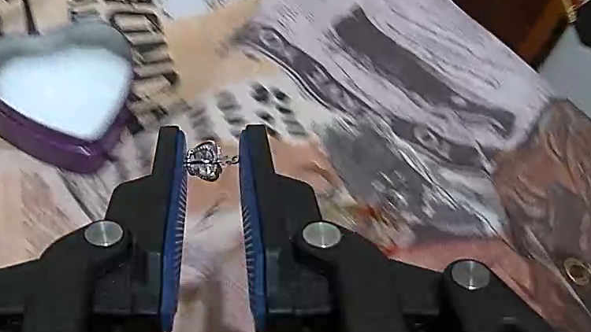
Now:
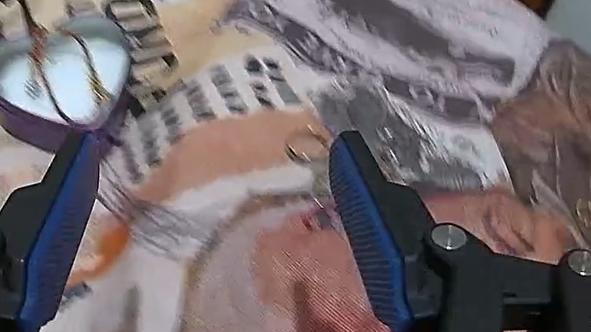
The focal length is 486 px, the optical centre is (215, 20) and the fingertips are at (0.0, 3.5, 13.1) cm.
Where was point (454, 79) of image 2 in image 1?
[456, 126]
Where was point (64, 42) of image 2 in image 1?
[64, 47]
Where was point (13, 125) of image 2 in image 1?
[3, 126]
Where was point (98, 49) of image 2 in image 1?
[100, 58]
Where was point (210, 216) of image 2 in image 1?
[209, 245]
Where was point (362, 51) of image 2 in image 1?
[368, 90]
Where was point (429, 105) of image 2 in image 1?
[433, 150]
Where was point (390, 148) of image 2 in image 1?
[396, 191]
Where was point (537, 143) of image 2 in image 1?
[533, 199]
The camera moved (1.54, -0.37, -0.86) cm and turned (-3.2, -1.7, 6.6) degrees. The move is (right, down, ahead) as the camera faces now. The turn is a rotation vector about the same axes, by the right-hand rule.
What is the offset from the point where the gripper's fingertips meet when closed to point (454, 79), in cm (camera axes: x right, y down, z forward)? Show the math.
Same point in image 1: (456, 126)
Lens distortion: too large to triangulate
Estimated depth ≈ 29.2 cm
Right of the camera ≈ 15.8 cm
Down from the camera ≈ 3.9 cm
From the fingertips = (right, down, depth) − fingertips = (15.8, 3.9, 29.2) − (0.0, 3.5, 13.1) = (15.8, 0.4, 16.1) cm
Would the fingertips close on that exact spot? no
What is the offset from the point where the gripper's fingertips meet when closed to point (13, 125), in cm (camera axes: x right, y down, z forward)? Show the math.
Same point in image 1: (3, 126)
Lens distortion: significant, but it mostly cancels in the depth
Without the rotation = (3, 126) rotated by (3.2, 1.7, -6.6) degrees = (34, 119)
Shift in x = 34 − 13 = 21 px
Pixels from centre = 34 − 215 = -181 px
Depth = (focal length × move right − pixels from centre × move ahead) ÷ shift = (486 × 1.54 − (-181) × (-0.86)) ÷ 21 = (748.44 − 155.66) ÷ 21 = 592.78 ÷ 21 = 28.2 cm
Right of the camera ≈ -12.7 cm
Down from the camera ≈ 6.6 cm
From the fingertips = (right, down, depth) − fingertips = (-12.7, 6.6, 28.2) − (0.0, 3.5, 13.1) = (-12.7, 3.1, 15.1) cm
Would the fingertips close on that exact spot? no
